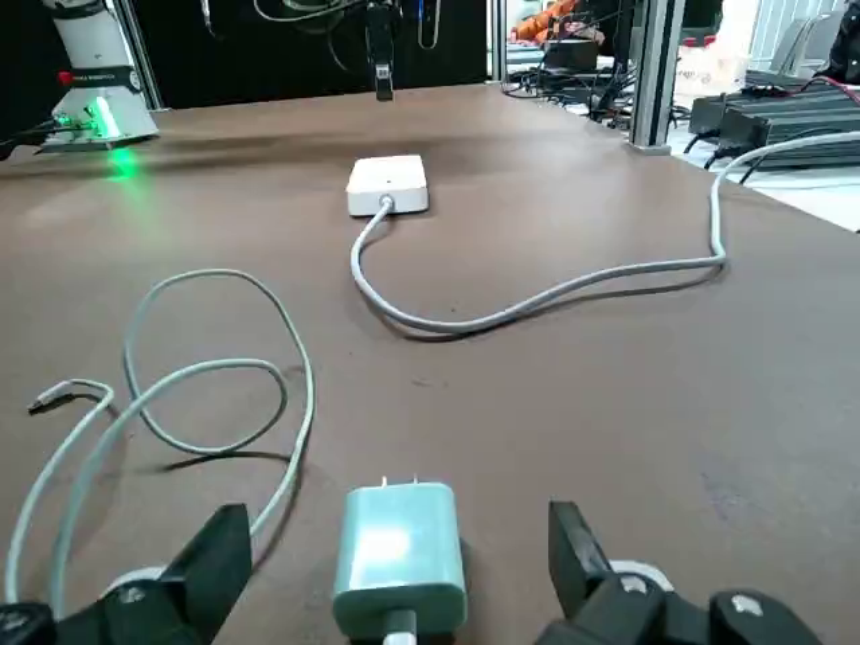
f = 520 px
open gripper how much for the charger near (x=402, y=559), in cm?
about 4.0 cm

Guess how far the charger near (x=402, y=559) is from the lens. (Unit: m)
about 0.165 m

